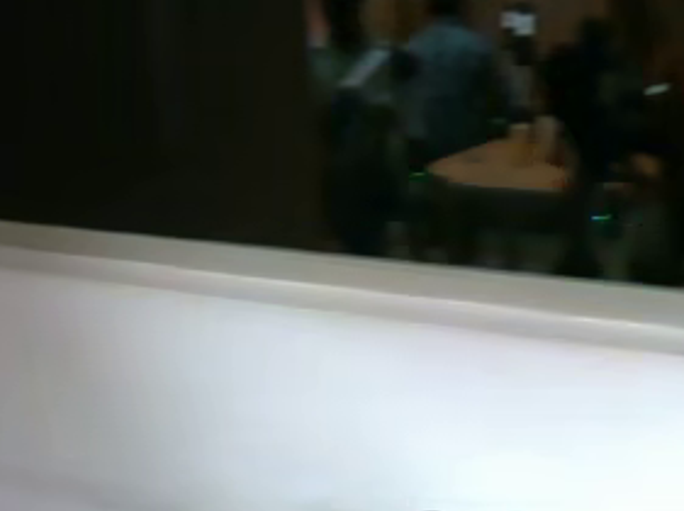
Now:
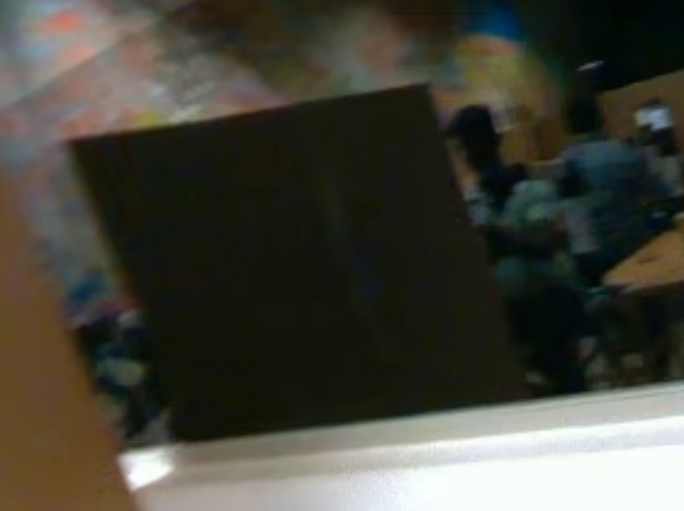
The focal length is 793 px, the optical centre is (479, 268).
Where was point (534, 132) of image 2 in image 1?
[397, 1]
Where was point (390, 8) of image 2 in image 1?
out of view
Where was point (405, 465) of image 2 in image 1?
[175, 290]
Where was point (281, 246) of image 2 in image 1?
[89, 27]
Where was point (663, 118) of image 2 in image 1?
[528, 25]
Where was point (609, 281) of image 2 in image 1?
[433, 170]
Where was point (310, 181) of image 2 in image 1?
out of view
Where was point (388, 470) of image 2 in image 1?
[155, 291]
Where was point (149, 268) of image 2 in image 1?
out of view
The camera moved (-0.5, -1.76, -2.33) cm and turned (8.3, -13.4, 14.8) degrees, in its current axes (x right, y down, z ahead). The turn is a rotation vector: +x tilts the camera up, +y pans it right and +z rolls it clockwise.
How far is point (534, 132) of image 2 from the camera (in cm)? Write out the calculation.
Same point in image 1: (397, 1)
Lens distortion: small
With the camera's turn undone = (397, 1) rotated by (-8.3, 13.4, -14.8) degrees = (533, 129)
Disparity in y = 129 - 132 = -3 px, too small to triangulate
Estimated depth ≈ 395.5 cm
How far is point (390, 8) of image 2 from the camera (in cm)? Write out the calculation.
Same point in image 1: out of view, so can't triangulate
Estimated depth ≈ 417.1 cm
